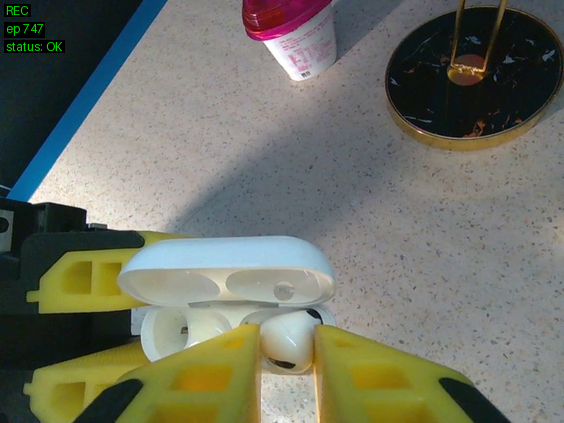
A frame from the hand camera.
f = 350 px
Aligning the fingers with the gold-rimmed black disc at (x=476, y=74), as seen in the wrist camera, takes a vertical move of 0.05 m up.
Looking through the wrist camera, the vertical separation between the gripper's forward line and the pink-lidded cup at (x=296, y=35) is 0.08 m up.
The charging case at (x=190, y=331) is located 0.03 m from the end effector's fingertips.
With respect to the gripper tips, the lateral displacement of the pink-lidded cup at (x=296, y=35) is 0.01 m to the right.
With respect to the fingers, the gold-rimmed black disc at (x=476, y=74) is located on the right.
